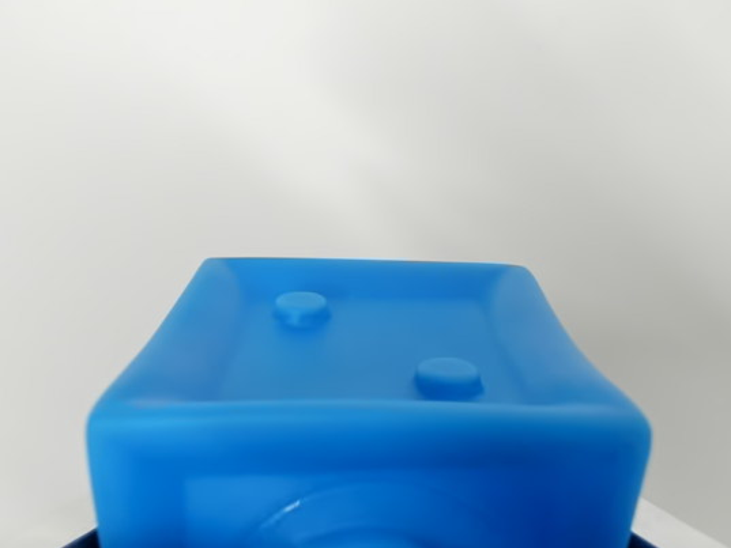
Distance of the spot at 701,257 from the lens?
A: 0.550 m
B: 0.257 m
B
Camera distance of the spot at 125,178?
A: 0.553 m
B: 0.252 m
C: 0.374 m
B
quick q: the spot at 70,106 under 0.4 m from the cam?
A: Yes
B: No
A
